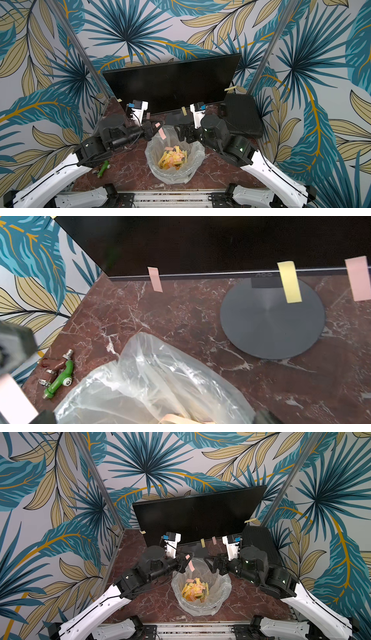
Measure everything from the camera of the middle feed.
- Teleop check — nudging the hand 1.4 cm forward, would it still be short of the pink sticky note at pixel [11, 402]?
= yes
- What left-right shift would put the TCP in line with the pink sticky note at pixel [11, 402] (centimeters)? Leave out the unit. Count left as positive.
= 8.5
